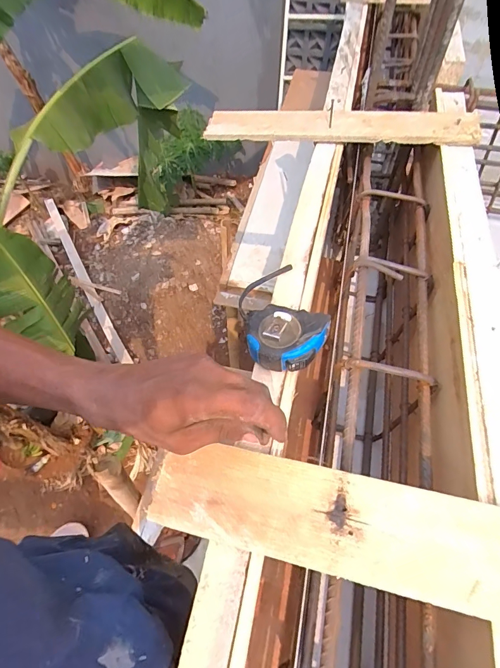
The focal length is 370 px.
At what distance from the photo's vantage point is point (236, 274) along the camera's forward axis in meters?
1.685

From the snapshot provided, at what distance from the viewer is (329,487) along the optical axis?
31.3 centimetres

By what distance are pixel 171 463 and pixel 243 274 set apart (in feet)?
4.576

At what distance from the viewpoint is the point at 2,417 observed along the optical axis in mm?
2370

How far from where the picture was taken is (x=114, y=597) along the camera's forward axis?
310mm

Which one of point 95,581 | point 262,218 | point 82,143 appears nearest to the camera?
point 95,581

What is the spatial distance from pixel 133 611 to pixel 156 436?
0.562 feet

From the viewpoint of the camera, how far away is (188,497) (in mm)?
320

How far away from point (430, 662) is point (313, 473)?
168 mm

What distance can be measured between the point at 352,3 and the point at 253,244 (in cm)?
93.1

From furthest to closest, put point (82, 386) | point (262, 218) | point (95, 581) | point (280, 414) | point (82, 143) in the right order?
point (262, 218), point (82, 143), point (95, 581), point (82, 386), point (280, 414)

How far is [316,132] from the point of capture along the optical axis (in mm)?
607

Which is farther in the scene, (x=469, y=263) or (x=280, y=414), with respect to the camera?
(x=469, y=263)

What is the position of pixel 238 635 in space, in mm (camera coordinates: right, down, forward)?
(-9, 223, 277)

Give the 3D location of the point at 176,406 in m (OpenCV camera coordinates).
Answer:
(-0.047, 0.046, 0.238)

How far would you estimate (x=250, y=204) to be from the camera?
1.932 meters

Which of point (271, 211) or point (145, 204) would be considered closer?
point (271, 211)

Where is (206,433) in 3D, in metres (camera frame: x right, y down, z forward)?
(-0.031, 0.069, 0.262)

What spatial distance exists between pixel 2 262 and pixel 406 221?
60.19 inches

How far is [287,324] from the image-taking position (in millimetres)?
382

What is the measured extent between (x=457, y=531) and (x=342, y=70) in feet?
2.653

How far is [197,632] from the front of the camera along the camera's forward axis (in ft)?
0.916

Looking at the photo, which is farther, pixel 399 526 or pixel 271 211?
pixel 271 211
